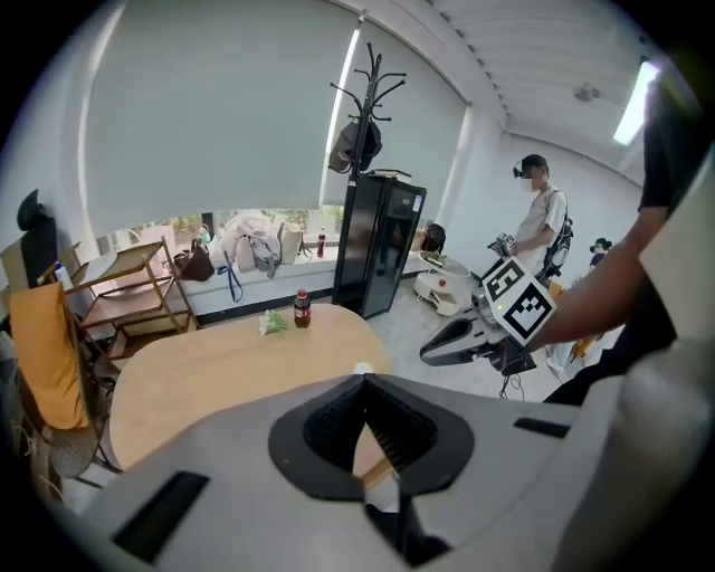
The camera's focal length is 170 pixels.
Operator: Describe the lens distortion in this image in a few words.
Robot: Strong wide-angle fisheye distortion with dark corners
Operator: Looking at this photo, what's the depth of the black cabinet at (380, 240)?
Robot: around 101 centimeters
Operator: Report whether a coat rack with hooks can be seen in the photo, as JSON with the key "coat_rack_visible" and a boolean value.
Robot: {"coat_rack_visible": true}
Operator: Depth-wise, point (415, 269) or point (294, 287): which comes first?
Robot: point (294, 287)
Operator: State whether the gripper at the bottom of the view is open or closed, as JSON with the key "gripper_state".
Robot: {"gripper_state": "open"}
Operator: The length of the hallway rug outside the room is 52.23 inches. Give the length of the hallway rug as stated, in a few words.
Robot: 52.23 inches
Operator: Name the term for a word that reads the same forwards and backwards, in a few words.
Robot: A palindrome
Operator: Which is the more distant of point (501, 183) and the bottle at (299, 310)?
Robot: point (501, 183)
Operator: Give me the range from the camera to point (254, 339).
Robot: around 53 centimeters
